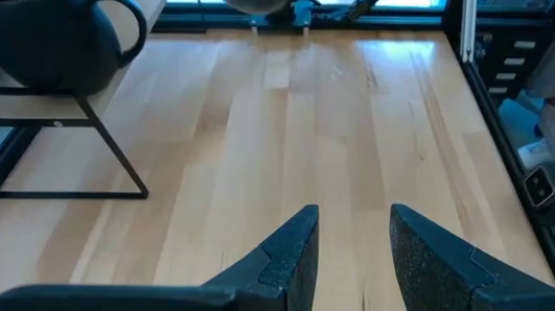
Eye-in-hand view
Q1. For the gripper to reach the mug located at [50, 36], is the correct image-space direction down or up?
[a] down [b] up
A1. b

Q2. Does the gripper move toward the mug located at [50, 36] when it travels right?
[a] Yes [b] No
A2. b

